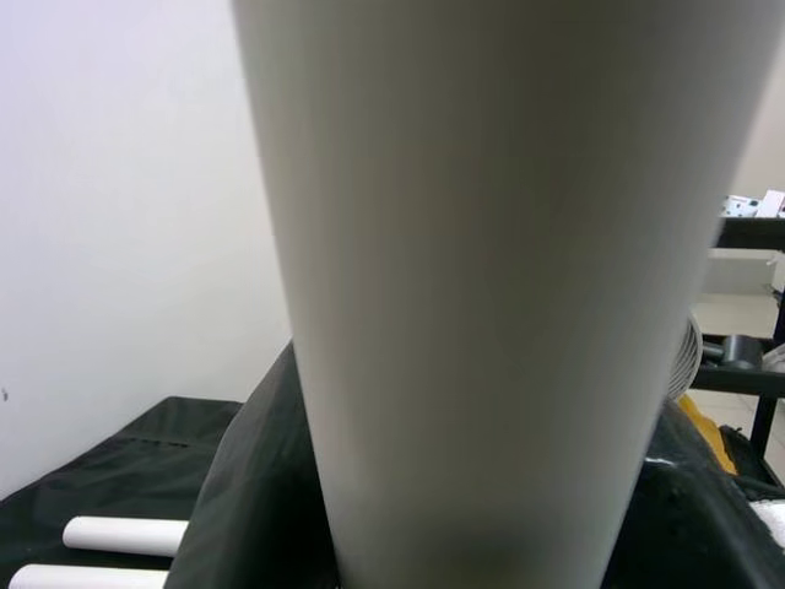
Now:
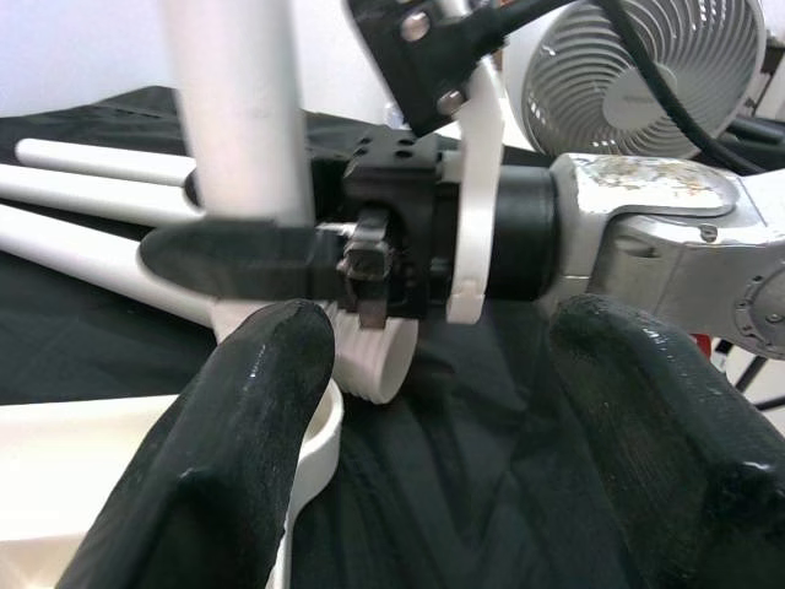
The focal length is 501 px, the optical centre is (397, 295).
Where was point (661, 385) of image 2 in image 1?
on the gripper
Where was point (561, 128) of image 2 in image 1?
hidden
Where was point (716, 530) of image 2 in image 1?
on the gripper
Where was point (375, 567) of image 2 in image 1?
out of view
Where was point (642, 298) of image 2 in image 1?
out of view
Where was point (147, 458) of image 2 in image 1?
on the gripper
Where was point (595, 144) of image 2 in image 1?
hidden
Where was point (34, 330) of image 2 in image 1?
out of view
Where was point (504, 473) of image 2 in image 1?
out of view
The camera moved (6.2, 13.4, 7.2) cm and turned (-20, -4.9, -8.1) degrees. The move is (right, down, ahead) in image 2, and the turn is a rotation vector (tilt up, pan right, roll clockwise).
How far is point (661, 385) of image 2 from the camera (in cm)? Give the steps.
Match in image 1: it moves with the camera, so can't triangulate
Depth ≈ 6.7 cm
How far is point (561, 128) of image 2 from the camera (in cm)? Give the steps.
Match in image 1: hidden, so can't triangulate
Depth ≈ 55.0 cm
